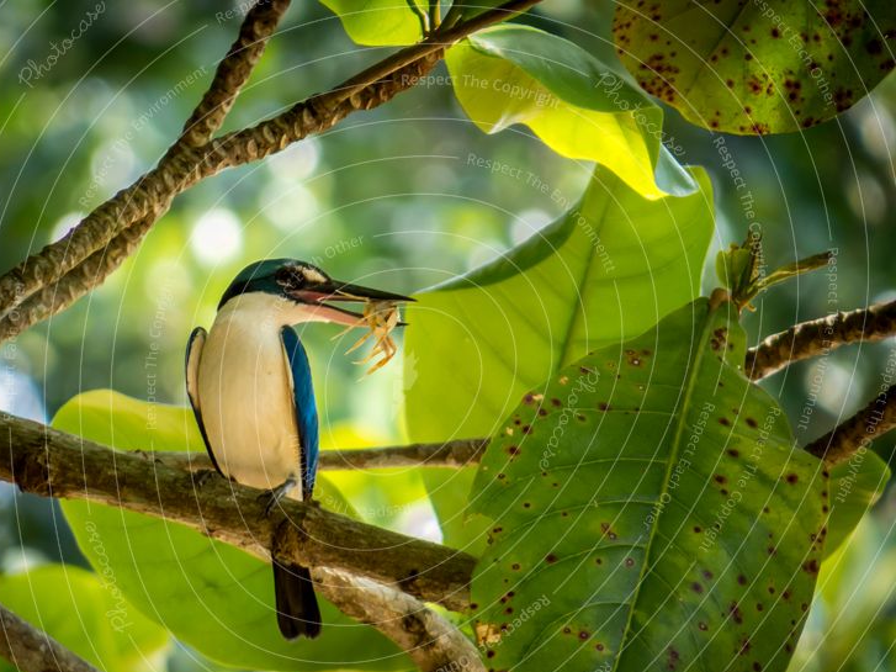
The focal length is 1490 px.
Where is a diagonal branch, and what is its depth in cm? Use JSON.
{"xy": [436, 665], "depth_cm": 78.1}
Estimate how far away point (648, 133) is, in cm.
76.5
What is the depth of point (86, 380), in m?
0.829
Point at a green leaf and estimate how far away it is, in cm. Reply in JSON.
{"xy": [650, 544], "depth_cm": 72.3}
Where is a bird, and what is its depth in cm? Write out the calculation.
Location: (270, 398)
Edges: (266, 262), (289, 639)
Span in the image = √((289 − 266)² + (639 − 262)²) = 378 px
Real span ≈ 21.5 cm
Distance = focal length × real span / span in the image = 1490 × 21.5 / 378 = 84.7 cm
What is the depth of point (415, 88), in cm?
80.6
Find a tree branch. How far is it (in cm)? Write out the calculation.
Location: (360, 458)
Edges: (143, 455), (483, 450)
Span in the image = √((483 − 143)² + (455 − 450)²) = 340 px
Real span ≈ 19.2 cm
Distance = focal length × real span / span in the image = 1490 × 19.2 / 340 = 84.1 cm
